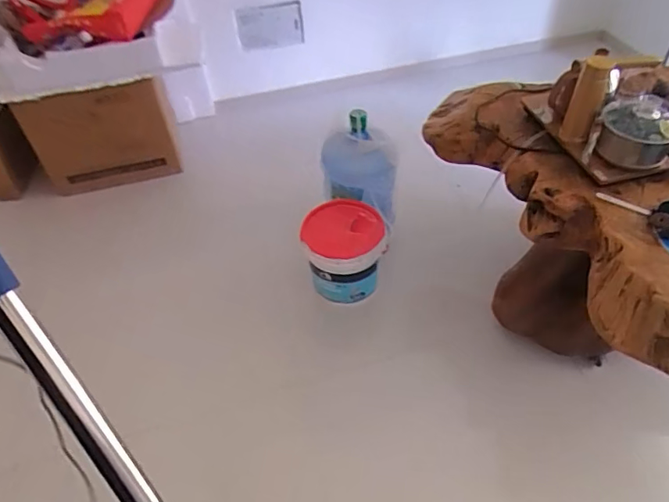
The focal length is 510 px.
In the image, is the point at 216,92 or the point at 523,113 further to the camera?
the point at 216,92

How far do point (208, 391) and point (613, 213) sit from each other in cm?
167.5

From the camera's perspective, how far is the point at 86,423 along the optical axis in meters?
0.394

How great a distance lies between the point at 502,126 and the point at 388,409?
1.038m

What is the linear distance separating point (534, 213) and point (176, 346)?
5.432ft

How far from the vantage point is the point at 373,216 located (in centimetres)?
167.7

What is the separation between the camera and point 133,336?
7.385ft

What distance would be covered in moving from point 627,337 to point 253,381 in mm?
1491

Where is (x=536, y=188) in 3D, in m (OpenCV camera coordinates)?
(0.477, -0.148, 1.199)

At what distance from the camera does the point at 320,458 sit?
189.3 cm

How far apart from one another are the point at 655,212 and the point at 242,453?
5.277 ft

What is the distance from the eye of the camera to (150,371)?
2.188m

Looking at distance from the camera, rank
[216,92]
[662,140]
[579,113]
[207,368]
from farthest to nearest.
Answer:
[216,92], [207,368], [579,113], [662,140]

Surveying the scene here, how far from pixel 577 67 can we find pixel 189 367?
1.828 meters

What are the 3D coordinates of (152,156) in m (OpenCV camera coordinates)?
(-0.758, -0.391, 2.156)

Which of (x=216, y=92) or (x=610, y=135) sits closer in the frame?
(x=610, y=135)

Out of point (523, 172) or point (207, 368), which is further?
point (207, 368)

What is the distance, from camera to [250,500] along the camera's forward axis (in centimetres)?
187.9

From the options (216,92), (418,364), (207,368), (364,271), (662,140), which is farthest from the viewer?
(216,92)

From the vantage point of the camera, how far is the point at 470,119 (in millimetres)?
1441

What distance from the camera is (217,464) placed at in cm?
196.3

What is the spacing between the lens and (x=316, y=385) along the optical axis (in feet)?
6.627

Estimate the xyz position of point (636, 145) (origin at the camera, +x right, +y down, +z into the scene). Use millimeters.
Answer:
(672, -234, 1125)
